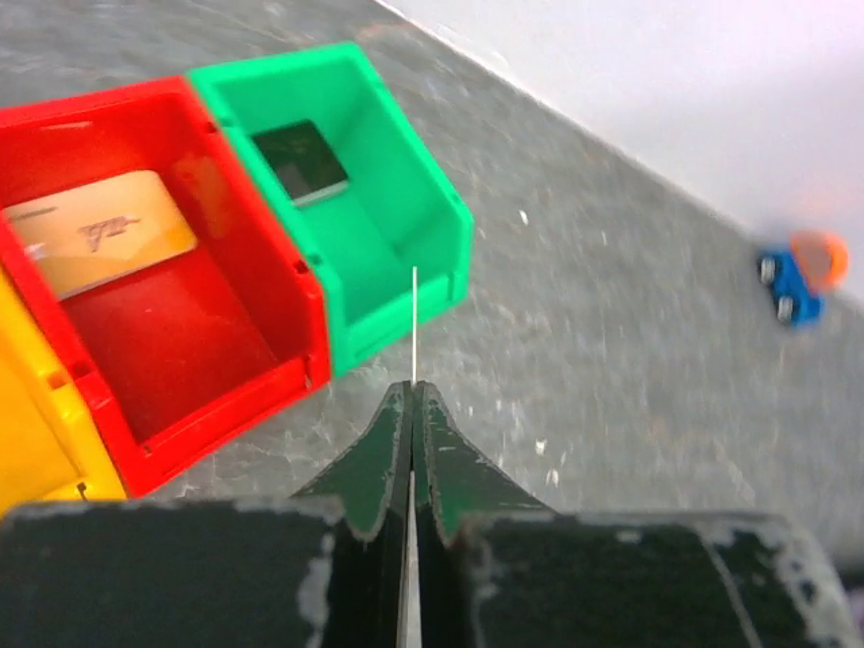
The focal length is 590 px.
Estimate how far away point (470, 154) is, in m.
0.512
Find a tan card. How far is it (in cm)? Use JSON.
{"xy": [104, 228], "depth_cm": 32.6}
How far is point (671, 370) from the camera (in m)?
0.546
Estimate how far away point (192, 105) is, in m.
0.305
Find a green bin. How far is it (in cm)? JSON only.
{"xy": [390, 226], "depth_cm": 41.8}
